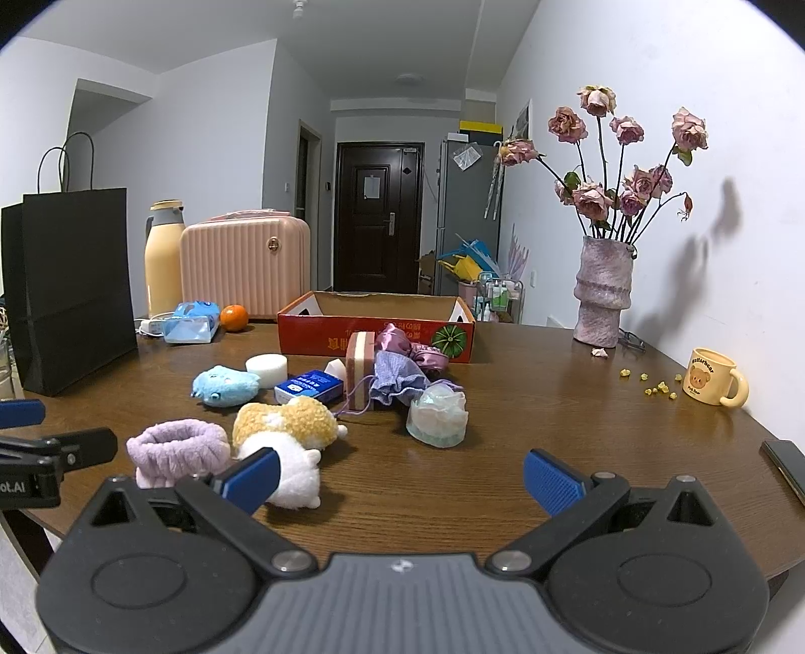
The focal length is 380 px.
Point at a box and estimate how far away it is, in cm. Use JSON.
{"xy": [317, 325], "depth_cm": 59.7}
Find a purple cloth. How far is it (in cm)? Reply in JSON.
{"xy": [174, 451], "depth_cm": 25.5}
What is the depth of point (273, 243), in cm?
73.5
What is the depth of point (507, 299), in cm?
220.3
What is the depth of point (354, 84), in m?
3.452
